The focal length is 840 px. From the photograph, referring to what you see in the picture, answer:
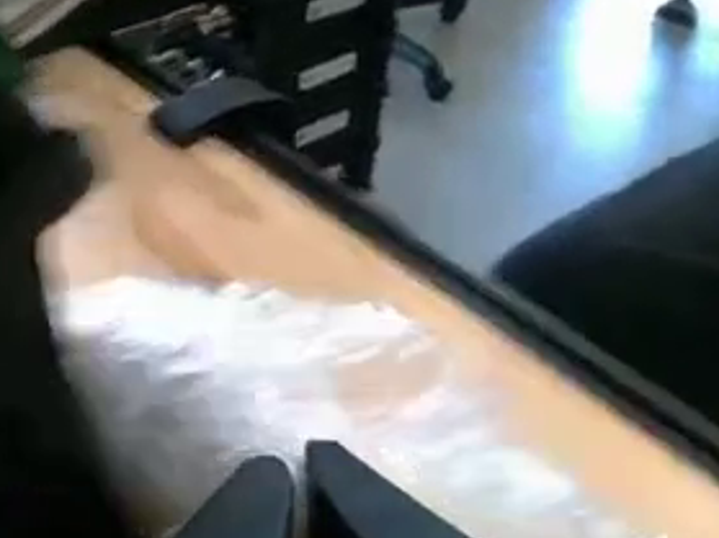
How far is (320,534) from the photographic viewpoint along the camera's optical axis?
0.087 m

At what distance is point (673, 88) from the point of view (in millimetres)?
1826

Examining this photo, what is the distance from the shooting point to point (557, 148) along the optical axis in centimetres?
162.2

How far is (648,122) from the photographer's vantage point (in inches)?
67.66

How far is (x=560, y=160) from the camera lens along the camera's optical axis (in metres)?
1.591

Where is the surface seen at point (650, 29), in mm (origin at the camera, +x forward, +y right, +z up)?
(2038, 634, 528)

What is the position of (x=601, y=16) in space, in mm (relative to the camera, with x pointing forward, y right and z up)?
(2088, 543, 576)

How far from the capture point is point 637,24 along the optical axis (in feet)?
6.754

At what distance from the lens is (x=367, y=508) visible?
8.3cm

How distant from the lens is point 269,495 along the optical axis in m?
0.085
